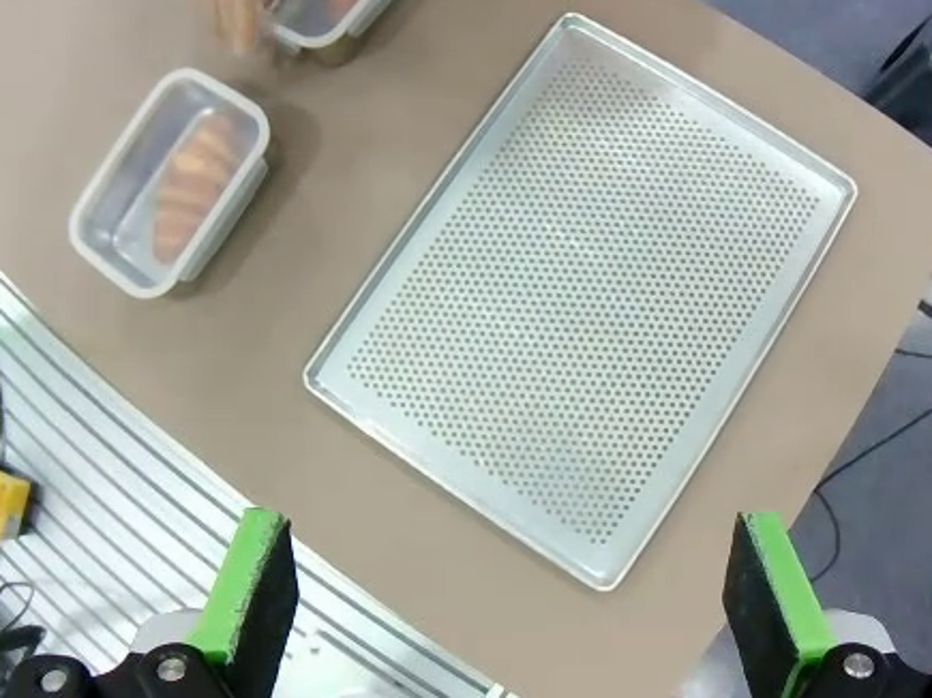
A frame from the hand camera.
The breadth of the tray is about 31.2 cm.
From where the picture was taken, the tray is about 63.3 cm away.
